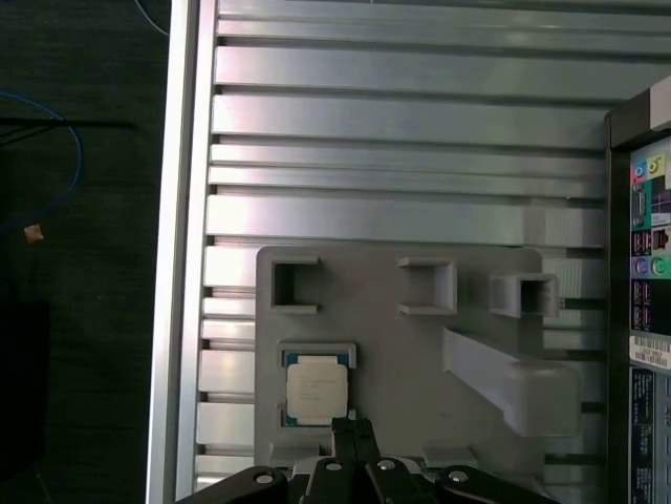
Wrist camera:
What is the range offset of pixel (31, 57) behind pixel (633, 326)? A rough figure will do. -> I'd say 90 cm.
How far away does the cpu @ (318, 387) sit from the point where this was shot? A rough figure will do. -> Around 29 cm.
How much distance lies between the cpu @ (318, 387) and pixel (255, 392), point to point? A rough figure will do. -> I get 5 cm.
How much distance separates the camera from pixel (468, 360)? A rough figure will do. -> The camera is 26 cm from pixel (468, 360).
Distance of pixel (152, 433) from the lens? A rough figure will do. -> 31 cm, roughly.
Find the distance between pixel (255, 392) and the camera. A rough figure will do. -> The depth is 31 cm.
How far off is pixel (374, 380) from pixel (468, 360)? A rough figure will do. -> Just about 8 cm.
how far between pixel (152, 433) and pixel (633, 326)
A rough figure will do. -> About 37 cm.
